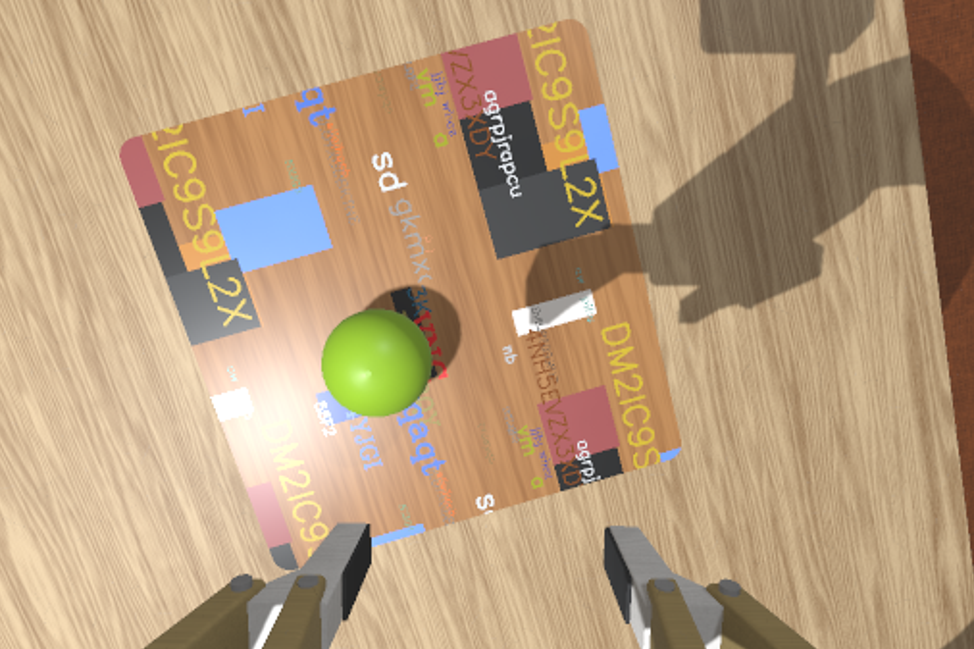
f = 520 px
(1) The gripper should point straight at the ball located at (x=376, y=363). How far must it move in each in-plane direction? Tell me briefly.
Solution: Shift it 2 inches to the left and 1 inch up.
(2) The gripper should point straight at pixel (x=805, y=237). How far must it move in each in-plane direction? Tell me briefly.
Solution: Shift it 8 inches to the right and 4 inches up.
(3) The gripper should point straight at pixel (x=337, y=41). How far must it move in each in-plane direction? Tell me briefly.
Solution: Shift it 3 inches to the left and 8 inches up.
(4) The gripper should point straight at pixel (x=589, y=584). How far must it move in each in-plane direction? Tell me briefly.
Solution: Shift it 3 inches to the right and 5 inches down.
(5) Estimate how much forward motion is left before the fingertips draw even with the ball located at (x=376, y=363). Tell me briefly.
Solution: 4 inches more.
